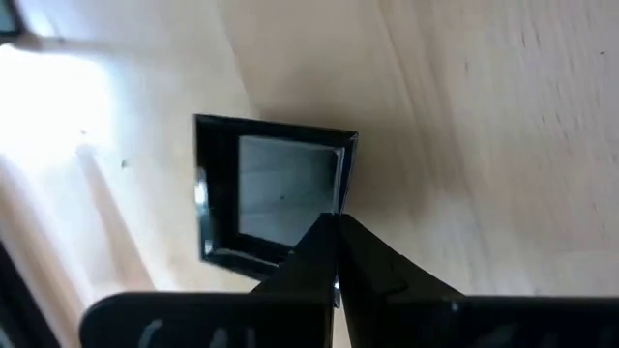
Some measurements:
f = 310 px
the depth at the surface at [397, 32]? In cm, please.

That's 10.5 centimetres.

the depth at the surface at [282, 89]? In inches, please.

That's 4.7 inches.

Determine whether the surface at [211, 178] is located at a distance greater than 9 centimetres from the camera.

yes

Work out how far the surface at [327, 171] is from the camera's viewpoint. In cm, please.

About 11.6 centimetres.

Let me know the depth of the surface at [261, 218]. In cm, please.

Approximately 13.0 centimetres.

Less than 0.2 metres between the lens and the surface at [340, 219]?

yes

